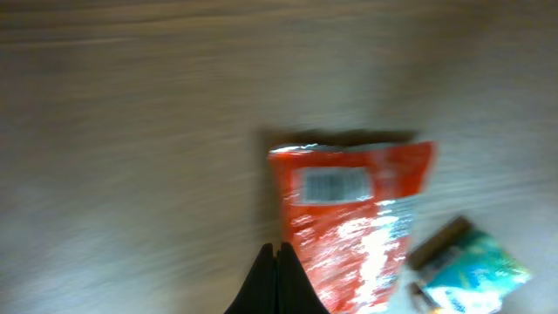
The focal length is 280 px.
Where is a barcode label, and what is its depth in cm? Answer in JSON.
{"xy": [334, 184], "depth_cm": 16.6}
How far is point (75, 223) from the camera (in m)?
0.17
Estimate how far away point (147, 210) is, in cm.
17.6
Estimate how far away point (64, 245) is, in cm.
17.5
